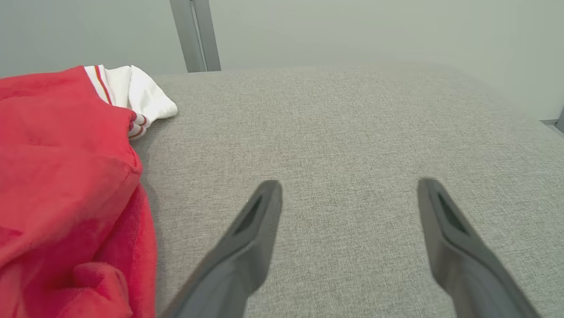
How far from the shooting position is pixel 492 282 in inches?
2.60

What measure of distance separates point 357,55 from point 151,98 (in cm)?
54.1

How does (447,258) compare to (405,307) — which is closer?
(447,258)

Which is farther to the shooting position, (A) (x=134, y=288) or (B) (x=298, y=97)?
(B) (x=298, y=97)

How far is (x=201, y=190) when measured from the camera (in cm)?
27.4

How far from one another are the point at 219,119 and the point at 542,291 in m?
0.31

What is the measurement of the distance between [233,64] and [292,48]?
0.13 metres

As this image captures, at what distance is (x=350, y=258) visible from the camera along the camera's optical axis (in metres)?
0.22

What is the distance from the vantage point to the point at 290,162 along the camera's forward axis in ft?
0.97

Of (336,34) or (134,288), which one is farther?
(336,34)

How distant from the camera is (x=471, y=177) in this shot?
276 mm

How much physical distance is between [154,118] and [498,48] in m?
0.82

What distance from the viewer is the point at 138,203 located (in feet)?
0.79

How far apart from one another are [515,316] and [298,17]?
2.412ft

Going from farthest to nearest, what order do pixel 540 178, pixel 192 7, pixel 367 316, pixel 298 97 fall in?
pixel 192 7, pixel 298 97, pixel 540 178, pixel 367 316

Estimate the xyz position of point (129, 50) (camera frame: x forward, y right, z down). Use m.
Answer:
(0.744, -0.306, -0.221)

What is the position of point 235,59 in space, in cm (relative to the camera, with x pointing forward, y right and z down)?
(77.1, -10.0, -21.7)

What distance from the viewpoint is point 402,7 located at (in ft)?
2.33

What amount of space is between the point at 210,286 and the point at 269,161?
0.742ft

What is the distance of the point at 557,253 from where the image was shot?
0.21 m

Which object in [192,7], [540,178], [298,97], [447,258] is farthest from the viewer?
[192,7]

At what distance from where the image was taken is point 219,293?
0.242 feet

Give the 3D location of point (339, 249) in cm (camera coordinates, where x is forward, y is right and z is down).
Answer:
(22.6, 3.9, 6.1)
